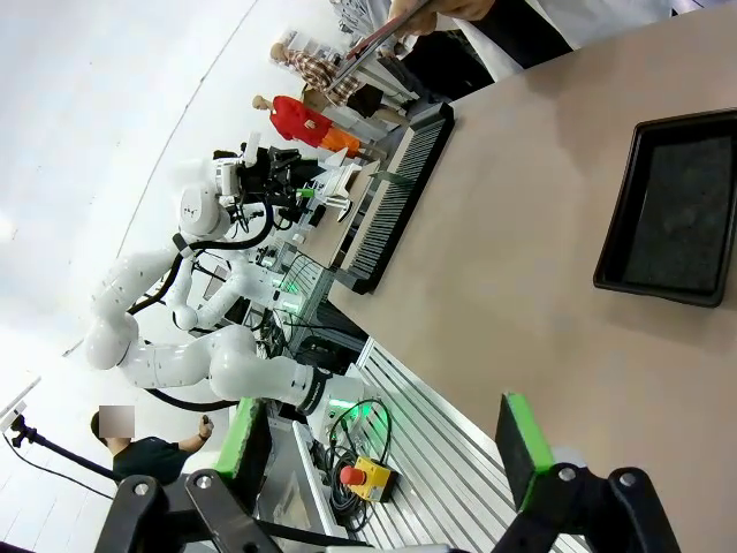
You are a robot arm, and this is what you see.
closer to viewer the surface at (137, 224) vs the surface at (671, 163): the surface at (671, 163)
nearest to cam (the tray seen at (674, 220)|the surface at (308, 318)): the tray seen at (674, 220)
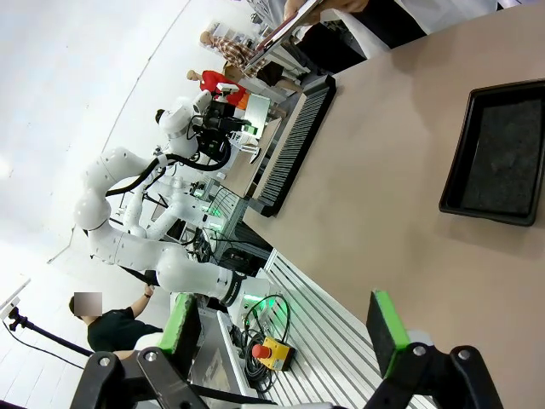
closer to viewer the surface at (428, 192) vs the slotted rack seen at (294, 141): the surface at (428, 192)
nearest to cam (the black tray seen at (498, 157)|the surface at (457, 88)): the black tray seen at (498, 157)
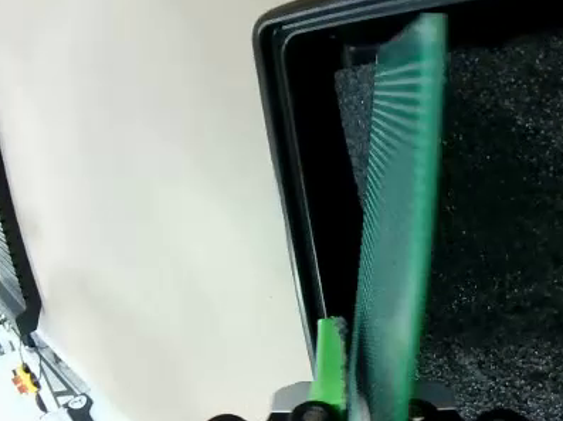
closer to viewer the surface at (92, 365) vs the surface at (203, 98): the surface at (203, 98)
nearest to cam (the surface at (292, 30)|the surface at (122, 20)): the surface at (292, 30)
